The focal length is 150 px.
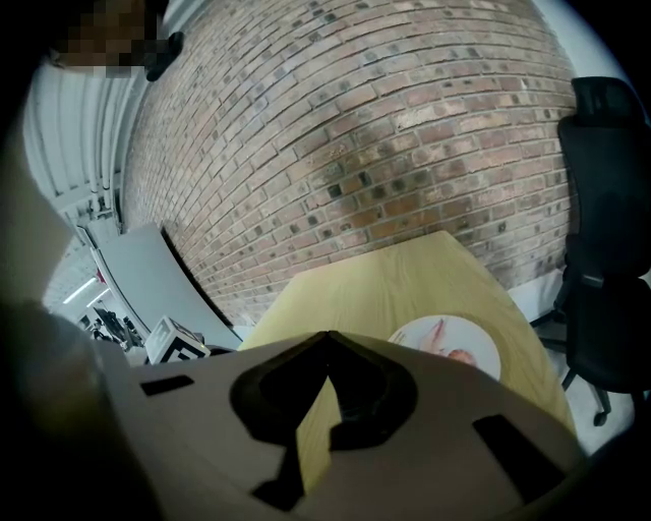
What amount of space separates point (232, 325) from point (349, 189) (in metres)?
1.516

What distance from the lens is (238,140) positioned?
1.528 feet

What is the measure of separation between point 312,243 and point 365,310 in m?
0.365

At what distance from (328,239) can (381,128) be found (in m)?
0.409

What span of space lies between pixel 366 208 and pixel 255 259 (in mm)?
580

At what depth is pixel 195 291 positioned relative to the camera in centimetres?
101.4

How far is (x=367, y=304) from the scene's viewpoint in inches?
12.53

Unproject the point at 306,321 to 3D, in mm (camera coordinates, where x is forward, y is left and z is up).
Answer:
(359, 53, -164)

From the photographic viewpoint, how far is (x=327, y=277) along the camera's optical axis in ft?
1.712

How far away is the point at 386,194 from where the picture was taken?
0.447 metres

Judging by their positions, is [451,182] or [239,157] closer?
[451,182]

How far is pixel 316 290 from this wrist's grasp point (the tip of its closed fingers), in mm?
371

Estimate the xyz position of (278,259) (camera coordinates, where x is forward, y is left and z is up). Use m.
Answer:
(0.689, 0.232, -0.025)

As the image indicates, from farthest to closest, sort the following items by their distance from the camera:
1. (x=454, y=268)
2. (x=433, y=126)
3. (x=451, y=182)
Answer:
(x=451, y=182) → (x=433, y=126) → (x=454, y=268)

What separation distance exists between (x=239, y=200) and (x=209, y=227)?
319 millimetres

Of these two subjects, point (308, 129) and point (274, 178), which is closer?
point (308, 129)

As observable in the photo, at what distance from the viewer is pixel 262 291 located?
0.838 metres

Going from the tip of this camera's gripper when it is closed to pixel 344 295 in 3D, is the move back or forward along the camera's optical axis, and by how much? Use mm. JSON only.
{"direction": "forward", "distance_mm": 280}

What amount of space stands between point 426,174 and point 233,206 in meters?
0.762

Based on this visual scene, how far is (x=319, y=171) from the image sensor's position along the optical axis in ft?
1.524

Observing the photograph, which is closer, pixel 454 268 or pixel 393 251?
pixel 454 268

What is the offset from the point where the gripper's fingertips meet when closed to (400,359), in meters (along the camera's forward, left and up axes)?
(-0.044, -0.043, 0.001)

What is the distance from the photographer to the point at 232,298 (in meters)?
0.993

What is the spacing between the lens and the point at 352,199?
483 mm

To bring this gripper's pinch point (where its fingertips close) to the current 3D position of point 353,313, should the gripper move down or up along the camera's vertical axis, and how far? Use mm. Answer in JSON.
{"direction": "down", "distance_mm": 74}

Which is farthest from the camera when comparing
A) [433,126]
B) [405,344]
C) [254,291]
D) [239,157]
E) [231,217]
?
[254,291]

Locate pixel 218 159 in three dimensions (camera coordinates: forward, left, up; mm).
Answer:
(520, 481, 417)
